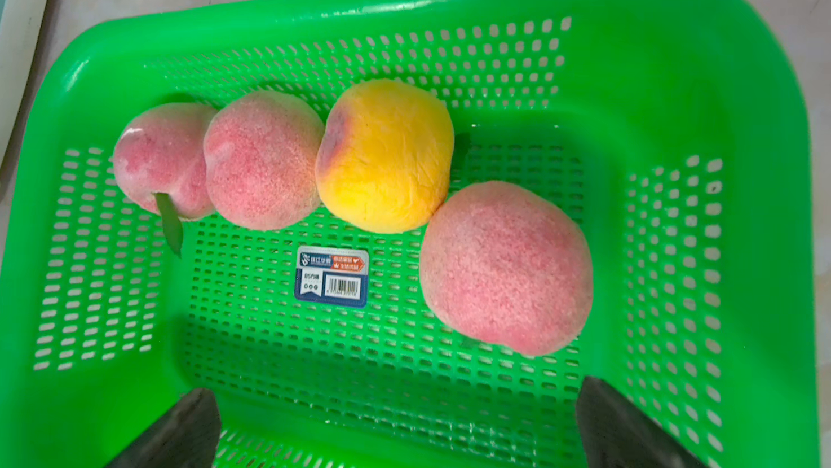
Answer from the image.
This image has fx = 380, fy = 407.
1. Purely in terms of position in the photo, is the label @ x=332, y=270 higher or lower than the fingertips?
In the photo, the label @ x=332, y=270 appears higher than the fingertips.
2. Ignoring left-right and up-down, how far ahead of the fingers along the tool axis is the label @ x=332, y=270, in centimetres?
14.7cm in the pointing direction.
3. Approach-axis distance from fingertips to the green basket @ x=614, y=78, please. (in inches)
4.5in from the fingertips.
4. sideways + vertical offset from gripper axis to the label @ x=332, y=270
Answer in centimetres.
It's 4.7cm to the left and 7.3cm down.
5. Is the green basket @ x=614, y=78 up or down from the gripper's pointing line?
Go up.
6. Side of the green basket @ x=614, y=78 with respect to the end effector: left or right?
For the green basket @ x=614, y=78, it's right.
